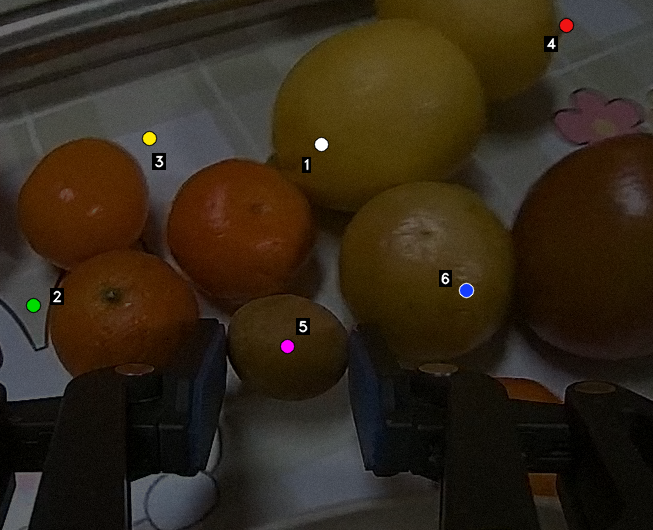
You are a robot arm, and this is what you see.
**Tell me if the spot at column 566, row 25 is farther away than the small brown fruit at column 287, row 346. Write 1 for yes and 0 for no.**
1

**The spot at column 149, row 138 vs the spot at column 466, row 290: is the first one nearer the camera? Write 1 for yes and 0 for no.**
0

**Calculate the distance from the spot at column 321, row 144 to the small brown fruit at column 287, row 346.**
6.1 cm.

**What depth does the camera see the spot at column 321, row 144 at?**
19.1 cm.

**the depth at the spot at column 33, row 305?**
19.5 cm.

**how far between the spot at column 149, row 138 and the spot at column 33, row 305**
7.0 cm.

